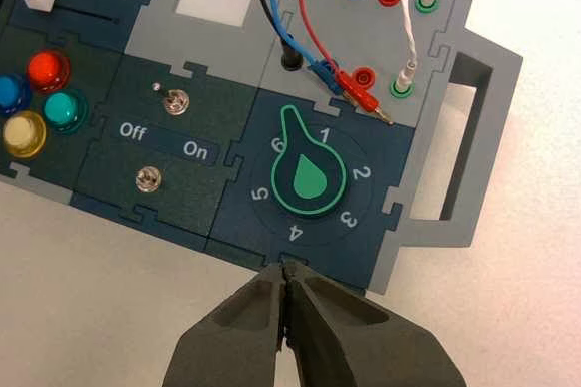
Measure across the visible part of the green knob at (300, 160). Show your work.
Real size ≈ 3.8 cm
Endpoints: (276, 157), (344, 168)
Apparent size = sqrt((344 - 276)^2 + (168 - 157)^2) = 69 px
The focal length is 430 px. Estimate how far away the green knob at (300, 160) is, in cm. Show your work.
Distance from the camera = focal length * real size / apparent size = 430 * 3.8 / 69 = 23.7 cm
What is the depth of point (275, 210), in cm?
25.5
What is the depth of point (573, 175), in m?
0.31
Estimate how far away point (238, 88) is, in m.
0.27
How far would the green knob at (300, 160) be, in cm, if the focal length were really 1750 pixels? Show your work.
Distance from the camera = focal length * real size / apparent size = 1750 * 3.8 / 69 = 96.4 cm
